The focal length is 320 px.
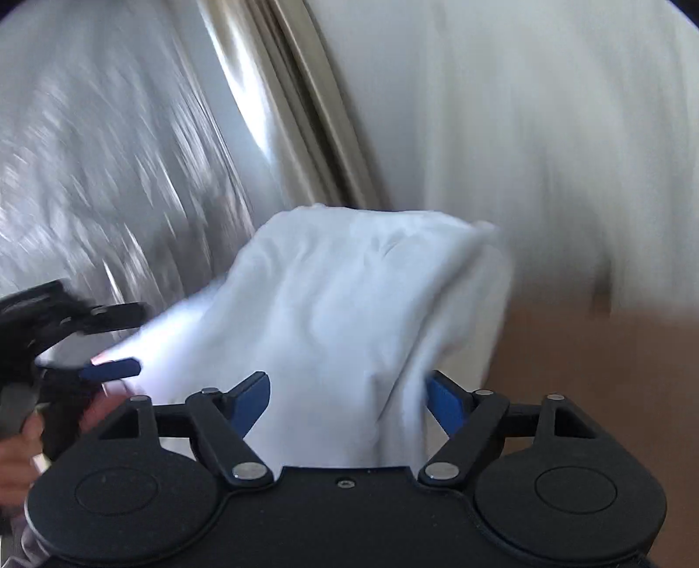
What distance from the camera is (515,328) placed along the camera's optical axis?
0.34 m

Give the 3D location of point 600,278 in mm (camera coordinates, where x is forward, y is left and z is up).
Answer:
(419, -408, 17)

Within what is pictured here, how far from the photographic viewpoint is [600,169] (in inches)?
13.77

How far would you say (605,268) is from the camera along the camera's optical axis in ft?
1.33

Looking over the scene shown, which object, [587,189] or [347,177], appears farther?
[347,177]

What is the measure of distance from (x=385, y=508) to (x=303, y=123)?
1025mm

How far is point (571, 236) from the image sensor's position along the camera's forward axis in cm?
44.1

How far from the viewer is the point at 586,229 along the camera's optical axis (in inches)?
16.32

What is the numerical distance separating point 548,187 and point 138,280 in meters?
0.87

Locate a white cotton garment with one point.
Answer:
(350, 315)

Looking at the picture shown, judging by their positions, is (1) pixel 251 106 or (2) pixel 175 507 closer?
(2) pixel 175 507

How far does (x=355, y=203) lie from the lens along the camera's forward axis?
1047 millimetres

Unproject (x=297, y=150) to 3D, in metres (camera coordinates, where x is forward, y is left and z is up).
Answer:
(0.879, 0.146, 0.383)

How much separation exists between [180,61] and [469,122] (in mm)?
820

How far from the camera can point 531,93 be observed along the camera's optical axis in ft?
1.24

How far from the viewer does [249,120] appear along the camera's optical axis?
0.82 metres

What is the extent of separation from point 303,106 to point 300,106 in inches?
0.77

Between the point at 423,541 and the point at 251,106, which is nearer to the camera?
the point at 423,541
